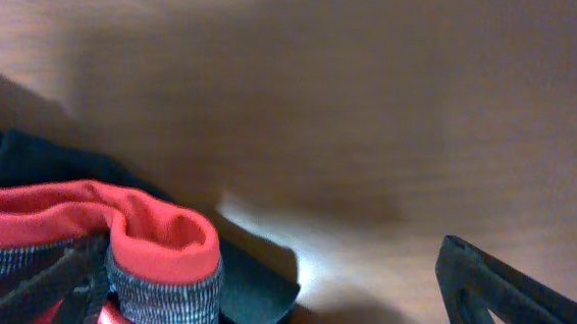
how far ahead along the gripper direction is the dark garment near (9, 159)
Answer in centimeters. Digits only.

1.0

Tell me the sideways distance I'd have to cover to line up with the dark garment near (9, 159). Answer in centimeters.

7.5 to the left

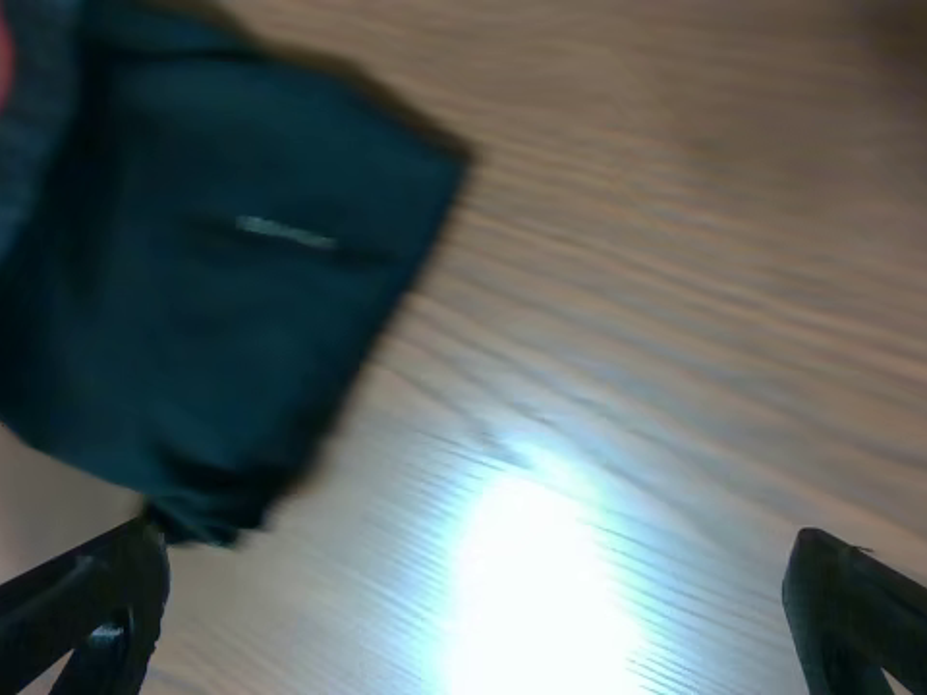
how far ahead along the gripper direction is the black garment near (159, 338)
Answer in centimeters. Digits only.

20.9

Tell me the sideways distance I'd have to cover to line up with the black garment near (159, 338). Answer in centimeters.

15.8 to the left

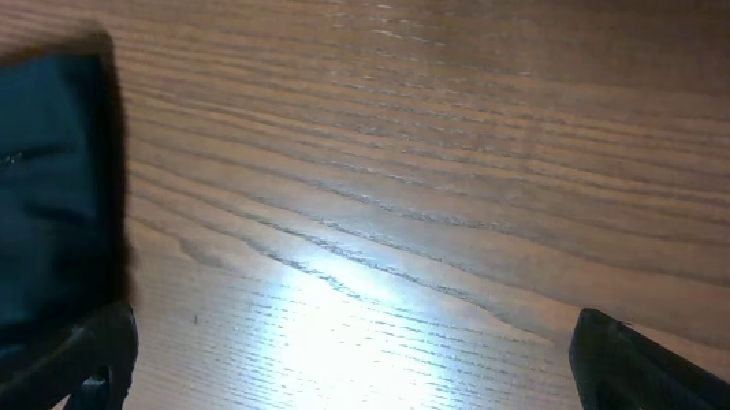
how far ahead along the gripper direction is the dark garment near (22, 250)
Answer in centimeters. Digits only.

14.3

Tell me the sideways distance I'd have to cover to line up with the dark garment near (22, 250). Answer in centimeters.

19.5 to the left

